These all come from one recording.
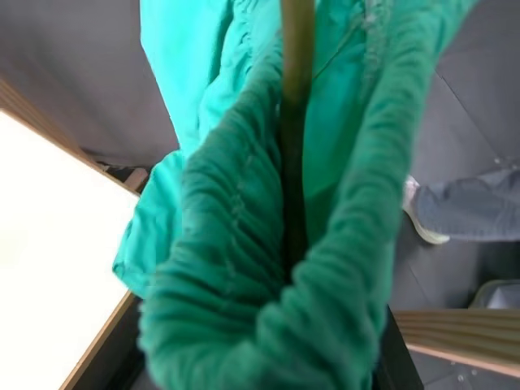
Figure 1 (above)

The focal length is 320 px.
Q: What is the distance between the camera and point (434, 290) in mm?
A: 844 mm
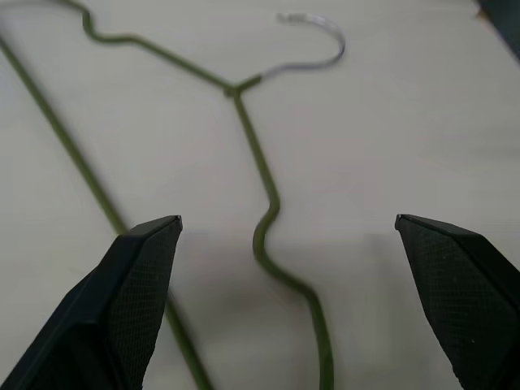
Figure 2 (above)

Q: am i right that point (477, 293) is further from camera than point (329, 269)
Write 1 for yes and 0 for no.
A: 0
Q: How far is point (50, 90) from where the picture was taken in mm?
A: 159 mm
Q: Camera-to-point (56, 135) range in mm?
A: 149 mm
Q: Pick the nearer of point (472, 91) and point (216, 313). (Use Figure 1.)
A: Point (216, 313)
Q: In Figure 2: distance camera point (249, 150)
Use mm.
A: 153 mm
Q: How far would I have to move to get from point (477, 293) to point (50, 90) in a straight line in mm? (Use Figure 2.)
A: 191 mm
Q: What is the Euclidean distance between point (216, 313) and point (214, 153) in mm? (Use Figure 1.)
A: 34 mm
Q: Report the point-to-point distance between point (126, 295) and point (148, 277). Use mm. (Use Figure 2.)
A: 10 mm
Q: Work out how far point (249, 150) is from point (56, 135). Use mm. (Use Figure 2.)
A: 91 mm
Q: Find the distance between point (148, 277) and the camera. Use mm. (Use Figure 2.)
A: 75 mm
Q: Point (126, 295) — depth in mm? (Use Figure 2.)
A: 64 mm
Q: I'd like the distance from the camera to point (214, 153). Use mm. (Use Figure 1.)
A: 70 mm
